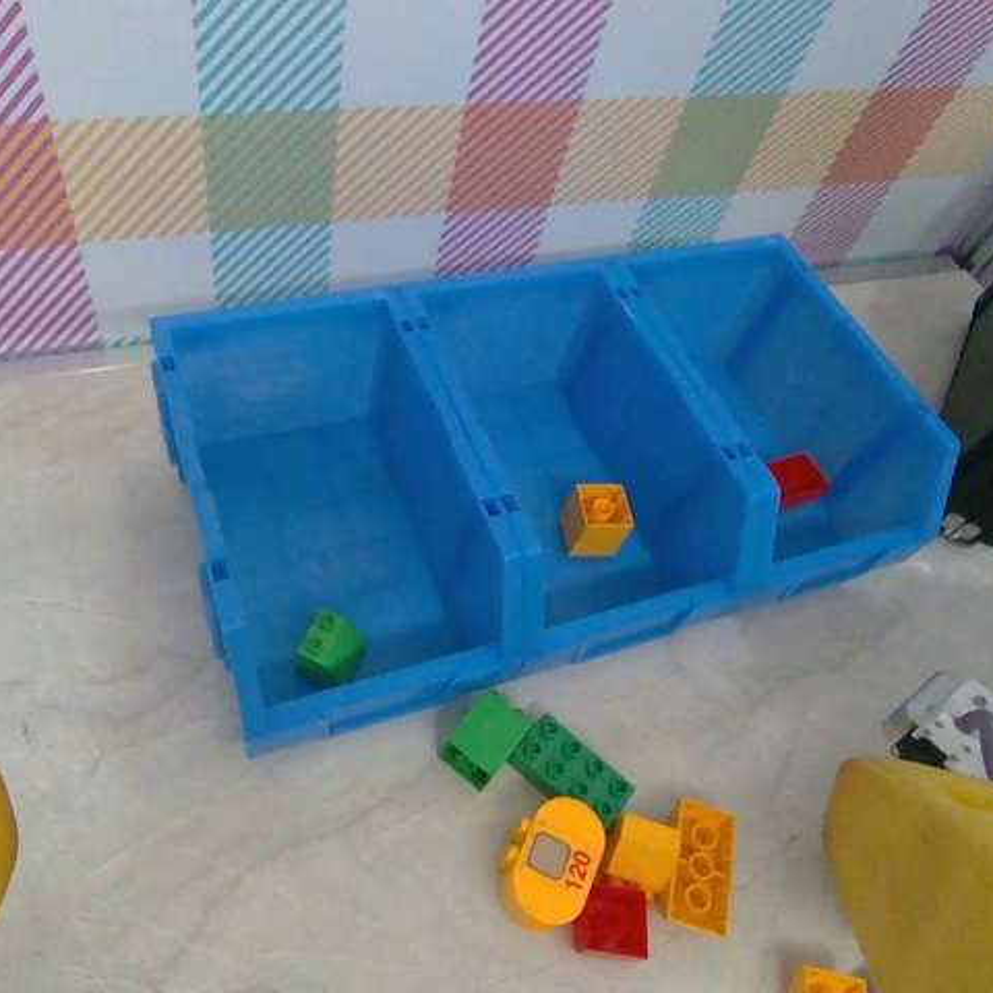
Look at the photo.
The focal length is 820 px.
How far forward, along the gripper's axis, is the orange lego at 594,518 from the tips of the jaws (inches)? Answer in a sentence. Only counting the approach direction, the orange lego at 594,518 is forward of the fingertip plane by 15.7 in.
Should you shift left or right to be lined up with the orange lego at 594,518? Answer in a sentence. Relative to the gripper, the orange lego at 594,518 is on the right.
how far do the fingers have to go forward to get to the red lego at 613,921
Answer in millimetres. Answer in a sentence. The approach depth from the fingertips to the red lego at 613,921 is about 205 mm.
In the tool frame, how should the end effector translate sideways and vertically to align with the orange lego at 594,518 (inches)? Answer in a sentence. The in-plane displacement from the gripper axis to the orange lego at 594,518 amounts to 4.7 in right and 6.6 in down.
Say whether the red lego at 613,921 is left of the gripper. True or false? false
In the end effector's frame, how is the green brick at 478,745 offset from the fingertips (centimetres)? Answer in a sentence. In the end effector's own frame, reaching the green brick at 478,745 takes a move of 3.7 cm right, 23.8 cm down and 26.6 cm forward.
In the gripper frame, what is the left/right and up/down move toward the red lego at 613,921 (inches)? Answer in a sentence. The sideways and vertical offset from the gripper's axis to the red lego at 613,921 is 4.0 in right and 11.8 in down.
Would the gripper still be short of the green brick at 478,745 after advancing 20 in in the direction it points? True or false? false
